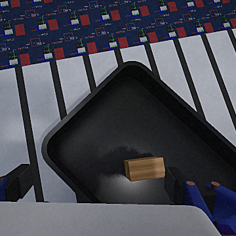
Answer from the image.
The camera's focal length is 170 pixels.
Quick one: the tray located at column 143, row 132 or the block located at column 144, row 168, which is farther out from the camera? the tray
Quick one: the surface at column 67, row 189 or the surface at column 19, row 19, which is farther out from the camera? the surface at column 19, row 19
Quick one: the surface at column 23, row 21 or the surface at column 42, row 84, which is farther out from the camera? the surface at column 23, row 21
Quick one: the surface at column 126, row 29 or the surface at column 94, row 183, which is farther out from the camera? the surface at column 126, row 29
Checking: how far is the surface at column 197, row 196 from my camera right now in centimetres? around 9.4cm
